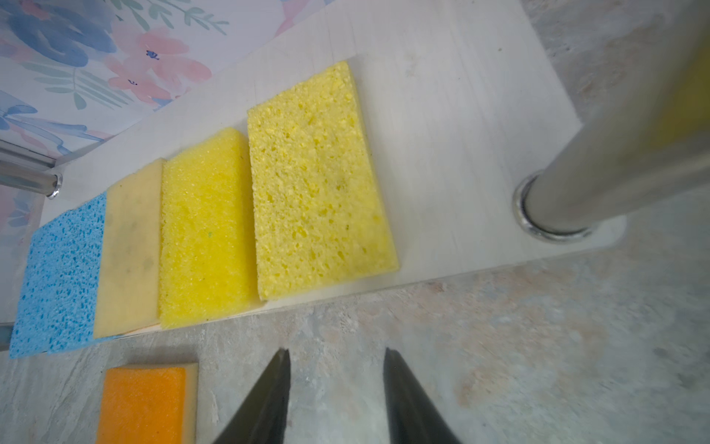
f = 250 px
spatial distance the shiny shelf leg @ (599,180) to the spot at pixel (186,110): 0.281 m.
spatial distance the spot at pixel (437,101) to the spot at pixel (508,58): 0.038 m.
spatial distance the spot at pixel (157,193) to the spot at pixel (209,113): 0.079 m.
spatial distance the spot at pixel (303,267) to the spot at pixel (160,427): 0.222 m.
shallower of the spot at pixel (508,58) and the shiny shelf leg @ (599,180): The shiny shelf leg @ (599,180).
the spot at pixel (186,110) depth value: 0.231 m.
